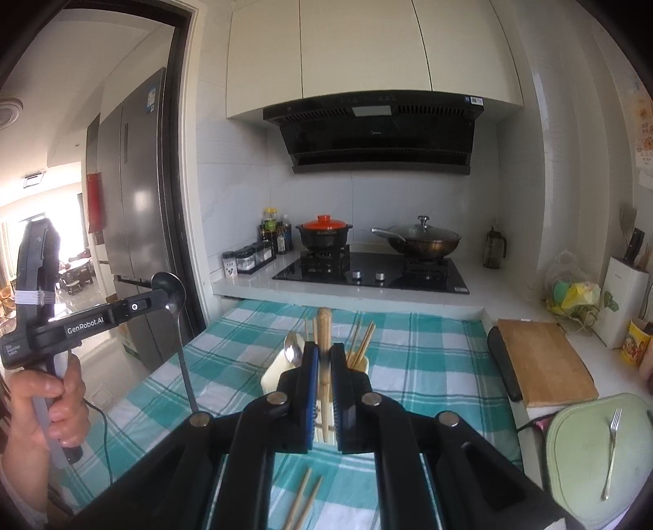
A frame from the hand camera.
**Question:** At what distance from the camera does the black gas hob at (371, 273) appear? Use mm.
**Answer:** About 987 mm from the camera.

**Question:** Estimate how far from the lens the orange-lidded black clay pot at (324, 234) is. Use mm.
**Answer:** 1007 mm from the camera.

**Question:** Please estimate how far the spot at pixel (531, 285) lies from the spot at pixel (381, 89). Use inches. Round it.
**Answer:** ~35 in

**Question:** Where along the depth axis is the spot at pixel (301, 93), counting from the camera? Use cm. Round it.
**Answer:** Approximately 78 cm.

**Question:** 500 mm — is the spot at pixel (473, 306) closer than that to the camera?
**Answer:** Nope.

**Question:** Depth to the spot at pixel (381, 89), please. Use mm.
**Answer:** It's roughly 690 mm from the lens.

